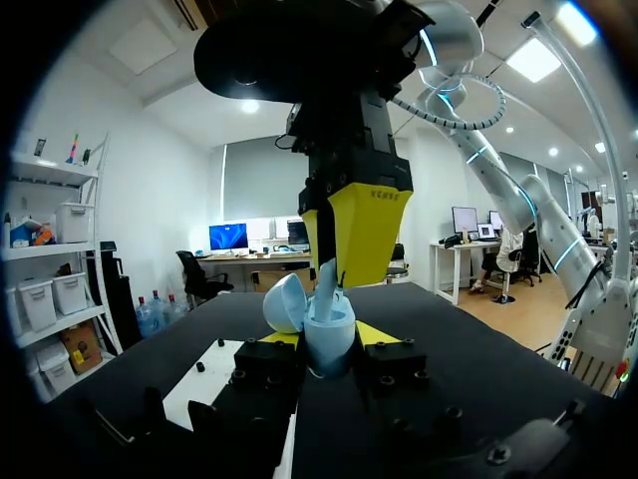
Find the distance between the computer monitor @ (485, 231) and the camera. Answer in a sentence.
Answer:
From the viewpoint of this photo, the computer monitor @ (485, 231) is 219.5 centimetres away.
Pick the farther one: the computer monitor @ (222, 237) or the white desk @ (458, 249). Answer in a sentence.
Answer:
Between the computer monitor @ (222, 237) and the white desk @ (458, 249), the one lying at greater depth is the computer monitor.
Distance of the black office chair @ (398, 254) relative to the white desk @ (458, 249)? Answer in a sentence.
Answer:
Going straight from the white desk @ (458, 249) to the black office chair @ (398, 254) covers 76.2 centimetres.
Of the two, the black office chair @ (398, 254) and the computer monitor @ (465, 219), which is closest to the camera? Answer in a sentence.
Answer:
Of the computer monitor @ (465, 219) and the black office chair @ (398, 254), the one nearer the lens is the black office chair.
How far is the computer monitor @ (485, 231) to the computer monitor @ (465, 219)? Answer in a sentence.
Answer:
The Euclidean distance from the computer monitor @ (485, 231) to the computer monitor @ (465, 219) measures 35.3 centimetres.
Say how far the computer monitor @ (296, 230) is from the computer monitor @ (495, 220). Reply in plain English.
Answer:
Straight-line distance, the computer monitor @ (296, 230) to the computer monitor @ (495, 220): 298.9 centimetres.
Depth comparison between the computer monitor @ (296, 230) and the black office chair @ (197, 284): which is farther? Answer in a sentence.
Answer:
In this photo, of the computer monitor @ (296, 230) and the black office chair @ (197, 284), the more distant one is the computer monitor.
